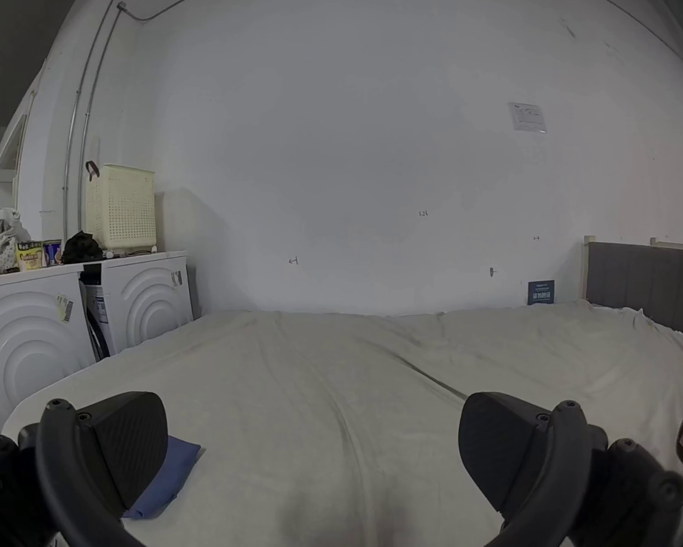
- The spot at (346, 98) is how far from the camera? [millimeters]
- Looks like 1151mm.
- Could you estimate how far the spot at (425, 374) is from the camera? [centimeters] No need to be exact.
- Its depth is about 61cm.
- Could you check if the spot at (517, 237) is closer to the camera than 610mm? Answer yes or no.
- no
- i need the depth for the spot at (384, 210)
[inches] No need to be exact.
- I'd estimate 48in.
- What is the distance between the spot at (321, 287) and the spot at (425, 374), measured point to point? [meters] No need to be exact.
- That's roughly 0.77m.
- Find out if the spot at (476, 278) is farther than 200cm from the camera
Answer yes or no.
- no
